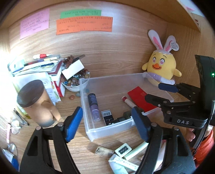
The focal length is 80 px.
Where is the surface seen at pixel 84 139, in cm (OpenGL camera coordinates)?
(-5.9, -13.3, -17.1)

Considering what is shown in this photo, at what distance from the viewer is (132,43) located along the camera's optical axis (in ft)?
1.049

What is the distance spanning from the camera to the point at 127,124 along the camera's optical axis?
15.8 centimetres

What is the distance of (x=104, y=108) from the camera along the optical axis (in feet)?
0.827

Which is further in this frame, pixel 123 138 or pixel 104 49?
pixel 104 49

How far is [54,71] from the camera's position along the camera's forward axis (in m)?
0.194

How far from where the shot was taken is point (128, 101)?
0.260m

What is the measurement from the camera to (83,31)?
238 millimetres

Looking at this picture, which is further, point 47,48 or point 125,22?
point 125,22

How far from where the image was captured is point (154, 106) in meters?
0.216

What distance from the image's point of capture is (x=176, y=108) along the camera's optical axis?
8.9 cm

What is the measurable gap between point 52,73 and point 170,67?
1.429ft

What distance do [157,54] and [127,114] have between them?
0.299 meters

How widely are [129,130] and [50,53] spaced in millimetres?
374

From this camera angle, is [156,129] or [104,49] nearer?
[156,129]

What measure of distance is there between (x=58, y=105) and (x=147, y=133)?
0.275 meters

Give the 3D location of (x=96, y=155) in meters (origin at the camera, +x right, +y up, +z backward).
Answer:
(-0.025, -0.159, -0.140)

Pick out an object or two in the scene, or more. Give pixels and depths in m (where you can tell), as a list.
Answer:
- tabletop (80, 144): 0.158 m
- clear bin (93, 131)
